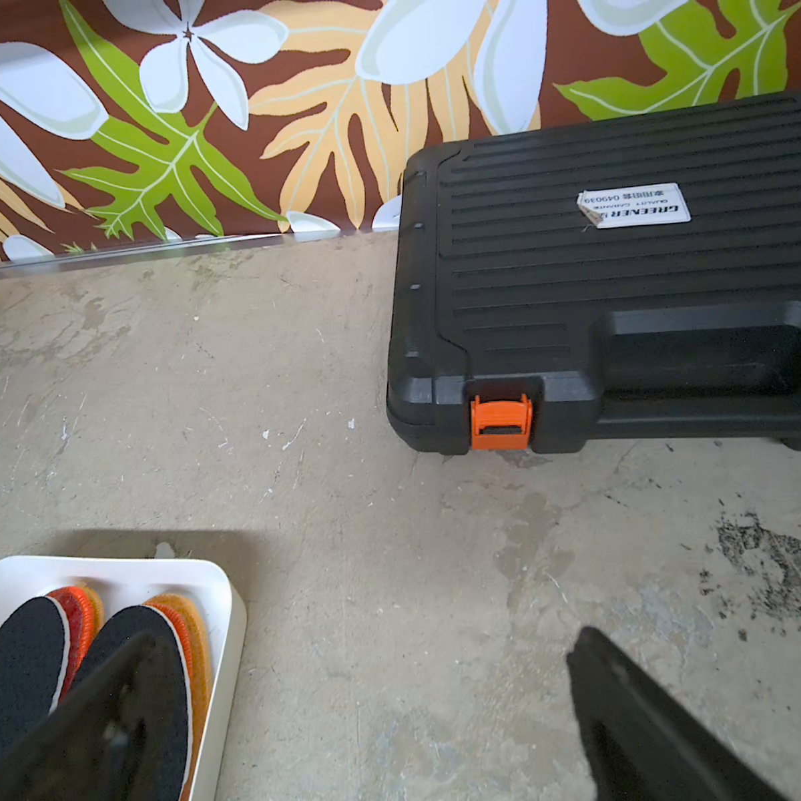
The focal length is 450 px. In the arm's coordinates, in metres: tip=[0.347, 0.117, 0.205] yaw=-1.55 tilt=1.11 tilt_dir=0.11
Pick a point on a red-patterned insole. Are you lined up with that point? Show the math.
Red-patterned insole: pixel (77, 613)
Going straight down, the gripper lands at: (425, 720)
Gap right in the image: about -0.211 m
Gap up in the image: about 0.050 m
Image right, in the arm's axes = (cos(yaw), sin(yaw)) = (cos(-1.55), sin(-1.55)) = (0.021, -1.000)
Image up, in the arm's axes = (-sin(yaw), cos(yaw)) = (1.000, 0.021)
Move = gap right * image right + gap up * image up = -0.211 * (0.021, -1.000) + 0.050 * (1.000, 0.021) = (0.046, 0.212) m
Goal = tip + move = (0.347, 0.117) + (0.046, 0.212) = (0.393, 0.329) m
Length of the move = sqrt(0.046^2 + 0.212^2) = 0.217 m
Lined up (within 0.02 m)? 0.217 >= 0.02, so no
